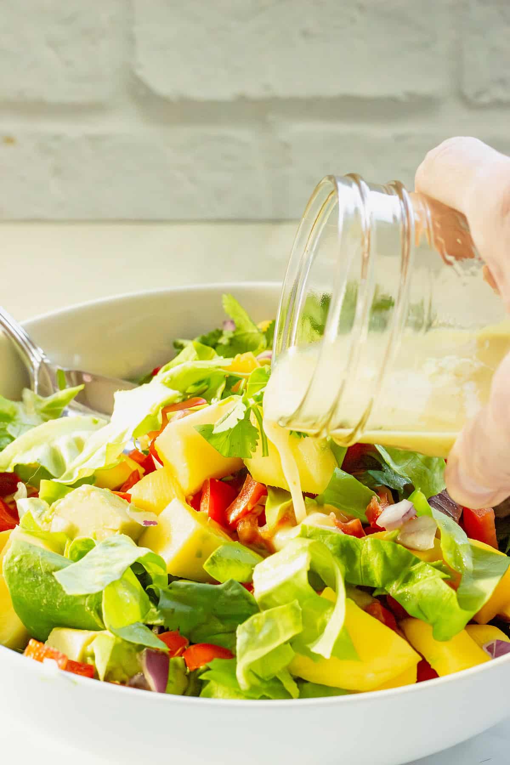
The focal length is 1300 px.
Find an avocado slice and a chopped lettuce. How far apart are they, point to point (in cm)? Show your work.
Avocado slice: at (94, 515), depth ~ 39.3 cm
Chopped lettuce: at (110, 566), depth ~ 36.3 cm
Gap in the image plane ~ 1.4 cm
Depth gap = 39.3 - 36.3 = 3.0 cm
Straight-line distance = sqrt(gap in the image plane**2 + depth gap**2) = sqrt(1.4**2 + 3.0**2) = 3.3 cm
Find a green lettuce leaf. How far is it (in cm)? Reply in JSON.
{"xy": [297, 587], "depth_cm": 35.5}
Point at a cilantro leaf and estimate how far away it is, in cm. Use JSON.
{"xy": [232, 432], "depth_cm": 39.5}
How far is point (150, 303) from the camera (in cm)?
53.6
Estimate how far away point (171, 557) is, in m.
0.381
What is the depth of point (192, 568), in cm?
38.2
